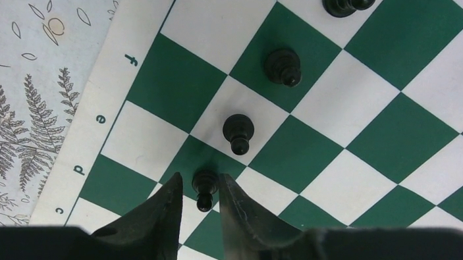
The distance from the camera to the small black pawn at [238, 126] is 13.9 centimetres.
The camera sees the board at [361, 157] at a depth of 15.2 centimetres.
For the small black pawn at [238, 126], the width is 1.5 centimetres.
